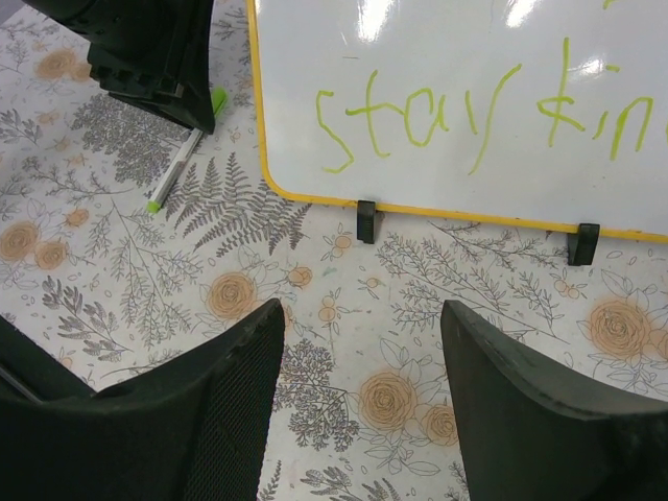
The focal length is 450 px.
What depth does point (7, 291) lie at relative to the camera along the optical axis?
0.402 metres

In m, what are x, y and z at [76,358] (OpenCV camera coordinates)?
(-0.200, 0.084, 0.364)

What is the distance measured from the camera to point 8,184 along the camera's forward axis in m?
0.454

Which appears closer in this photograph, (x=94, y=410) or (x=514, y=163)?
(x=94, y=410)

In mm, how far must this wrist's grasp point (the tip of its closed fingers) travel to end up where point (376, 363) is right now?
185

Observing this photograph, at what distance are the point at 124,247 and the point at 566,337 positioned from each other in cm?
36.1

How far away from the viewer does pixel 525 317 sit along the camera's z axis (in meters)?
0.316

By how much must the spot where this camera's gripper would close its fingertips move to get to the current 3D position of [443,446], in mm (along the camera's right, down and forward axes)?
(62, 110, 143)

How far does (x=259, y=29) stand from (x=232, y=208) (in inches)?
5.89

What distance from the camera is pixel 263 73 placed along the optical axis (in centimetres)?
32.0

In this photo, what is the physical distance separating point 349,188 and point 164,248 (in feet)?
0.556

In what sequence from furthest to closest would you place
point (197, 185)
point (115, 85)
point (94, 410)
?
point (197, 185) > point (115, 85) > point (94, 410)

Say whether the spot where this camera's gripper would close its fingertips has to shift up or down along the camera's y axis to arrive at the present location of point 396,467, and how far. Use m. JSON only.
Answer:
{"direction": "down", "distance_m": 0.122}

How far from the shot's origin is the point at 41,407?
0.147 ft

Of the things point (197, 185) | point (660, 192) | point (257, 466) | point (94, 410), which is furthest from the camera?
point (197, 185)

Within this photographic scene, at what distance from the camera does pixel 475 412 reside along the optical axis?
0.104 m

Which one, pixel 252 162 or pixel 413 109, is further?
pixel 252 162

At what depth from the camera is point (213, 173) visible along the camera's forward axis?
41.8 cm

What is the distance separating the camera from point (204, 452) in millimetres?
79

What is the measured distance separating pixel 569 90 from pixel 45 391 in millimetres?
432

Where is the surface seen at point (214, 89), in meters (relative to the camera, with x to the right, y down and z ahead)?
(-0.118, -0.161, 0.460)

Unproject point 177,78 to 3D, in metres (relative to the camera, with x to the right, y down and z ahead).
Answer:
(-0.116, -0.128, 0.345)

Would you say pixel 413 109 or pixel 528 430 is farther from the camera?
pixel 413 109

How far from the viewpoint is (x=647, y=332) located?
297 mm

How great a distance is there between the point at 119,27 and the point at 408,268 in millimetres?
259

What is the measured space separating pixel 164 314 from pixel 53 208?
6.52 inches

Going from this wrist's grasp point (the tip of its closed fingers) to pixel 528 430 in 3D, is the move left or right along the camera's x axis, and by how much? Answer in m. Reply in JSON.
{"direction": "right", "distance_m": 0.021}
